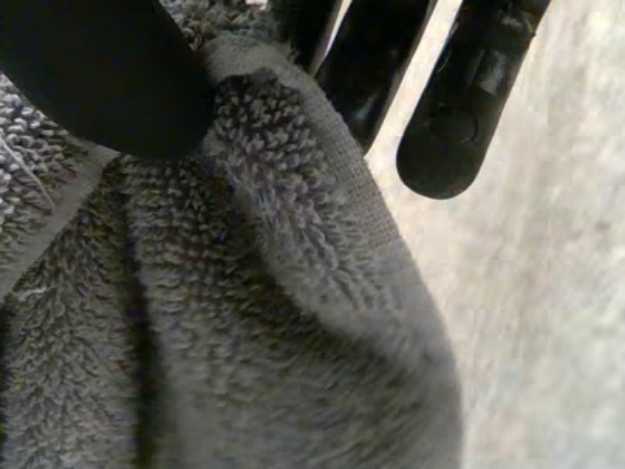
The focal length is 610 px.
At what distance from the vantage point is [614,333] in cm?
56.8

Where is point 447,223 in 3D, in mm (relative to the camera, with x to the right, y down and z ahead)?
(138, -12, 651)

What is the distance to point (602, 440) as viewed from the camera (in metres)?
0.563

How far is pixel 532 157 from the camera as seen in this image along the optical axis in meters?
0.617

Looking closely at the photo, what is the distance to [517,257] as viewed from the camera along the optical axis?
61.5 cm

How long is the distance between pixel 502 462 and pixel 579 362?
116mm

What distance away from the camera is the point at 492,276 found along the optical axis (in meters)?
0.624

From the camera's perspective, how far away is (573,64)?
60.7cm

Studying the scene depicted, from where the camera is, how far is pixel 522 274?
24.04 inches

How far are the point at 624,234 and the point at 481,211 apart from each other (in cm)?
12.5

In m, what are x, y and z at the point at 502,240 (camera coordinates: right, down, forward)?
(0.184, 0.005, 0.624)

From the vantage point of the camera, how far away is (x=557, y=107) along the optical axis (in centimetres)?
61.1

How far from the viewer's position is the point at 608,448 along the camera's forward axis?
560 mm

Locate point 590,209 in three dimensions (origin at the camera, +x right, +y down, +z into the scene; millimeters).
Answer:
(253, -24, 589)
